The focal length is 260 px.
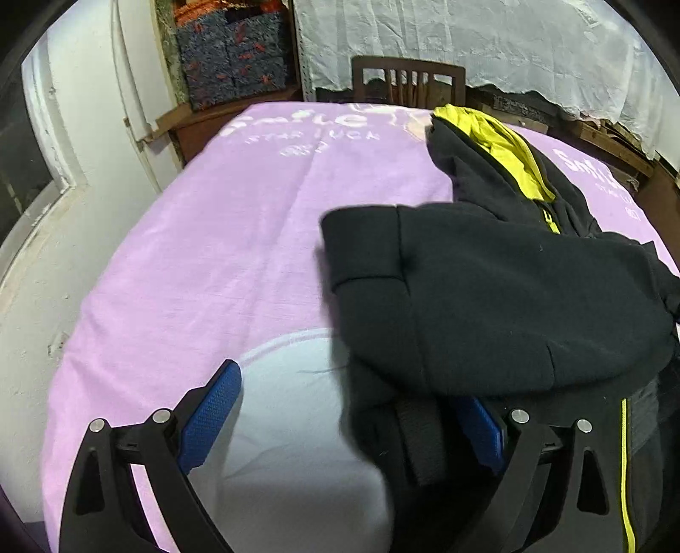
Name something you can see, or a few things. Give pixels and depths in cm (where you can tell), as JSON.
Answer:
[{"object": "black hoodie", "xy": [502, 289], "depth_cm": 12.0}, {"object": "white lace curtain", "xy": [467, 38]}, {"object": "wooden chair", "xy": [407, 83], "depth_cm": 56.7}, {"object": "yellow-lined hood", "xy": [497, 141], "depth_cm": 25.8}, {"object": "lilac cloth", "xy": [238, 238], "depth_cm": 18.6}]

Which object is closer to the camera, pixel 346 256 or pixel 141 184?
pixel 346 256

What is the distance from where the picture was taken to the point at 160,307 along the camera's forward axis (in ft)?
0.496

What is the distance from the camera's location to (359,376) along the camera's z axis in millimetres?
105

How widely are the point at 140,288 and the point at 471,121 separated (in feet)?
1.398

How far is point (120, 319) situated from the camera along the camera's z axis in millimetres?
145

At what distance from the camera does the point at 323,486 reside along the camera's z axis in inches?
3.56

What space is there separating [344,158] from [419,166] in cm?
8.0

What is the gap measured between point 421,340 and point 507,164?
0.265 metres

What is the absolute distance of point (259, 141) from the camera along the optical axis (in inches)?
11.90

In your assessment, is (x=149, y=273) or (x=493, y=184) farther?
(x=493, y=184)

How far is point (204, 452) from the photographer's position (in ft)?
0.232

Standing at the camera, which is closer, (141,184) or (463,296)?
(463,296)

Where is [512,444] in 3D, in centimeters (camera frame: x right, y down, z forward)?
(5.2, 4.7, 5.6)

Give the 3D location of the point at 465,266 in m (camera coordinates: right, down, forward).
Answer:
(0.065, -0.012, 0.126)

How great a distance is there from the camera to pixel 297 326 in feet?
0.458

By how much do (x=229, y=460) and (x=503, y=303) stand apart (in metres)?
0.156

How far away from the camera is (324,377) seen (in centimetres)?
12.3
